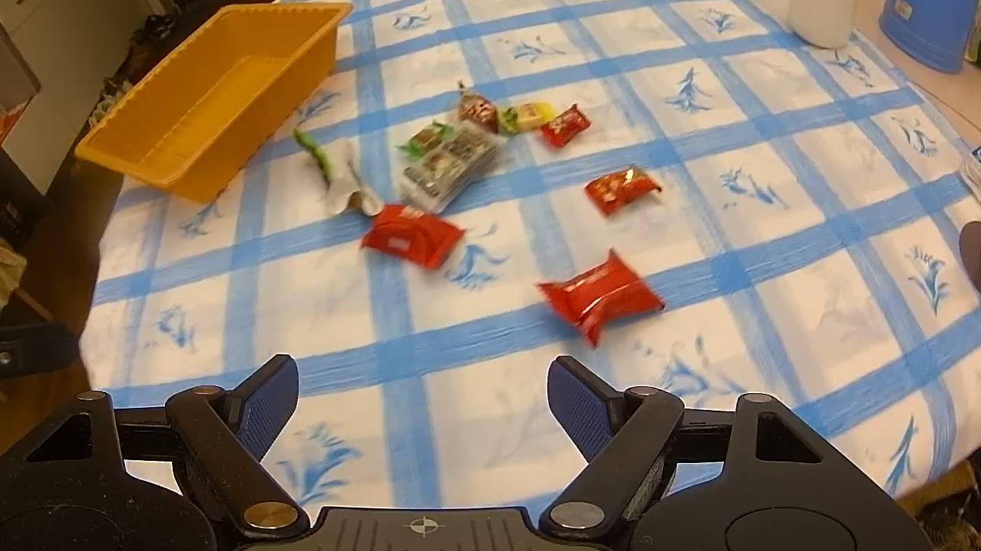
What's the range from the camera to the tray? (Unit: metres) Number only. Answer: 0.416
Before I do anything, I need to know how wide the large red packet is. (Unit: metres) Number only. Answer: 0.036
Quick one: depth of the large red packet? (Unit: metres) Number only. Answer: 0.351
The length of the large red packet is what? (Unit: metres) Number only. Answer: 0.059
